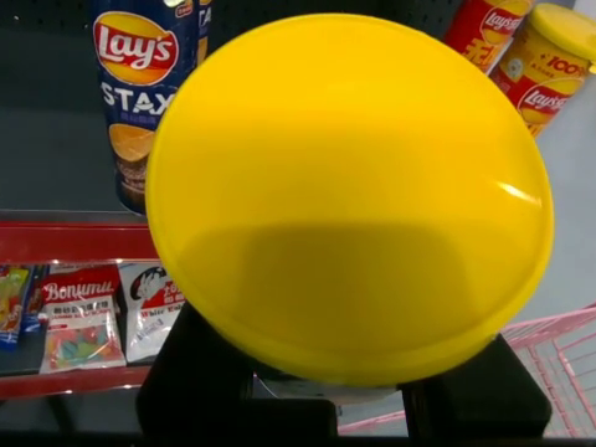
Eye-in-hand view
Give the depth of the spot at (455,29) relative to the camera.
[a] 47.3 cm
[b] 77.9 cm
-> a
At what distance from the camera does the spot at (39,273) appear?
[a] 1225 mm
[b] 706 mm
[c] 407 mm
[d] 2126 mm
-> b
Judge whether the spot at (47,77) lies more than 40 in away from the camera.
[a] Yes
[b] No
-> b
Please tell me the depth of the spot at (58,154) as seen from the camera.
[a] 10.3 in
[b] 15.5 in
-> b
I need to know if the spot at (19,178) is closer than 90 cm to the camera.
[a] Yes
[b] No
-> a
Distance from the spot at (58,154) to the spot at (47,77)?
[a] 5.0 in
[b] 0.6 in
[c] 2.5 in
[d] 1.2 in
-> a
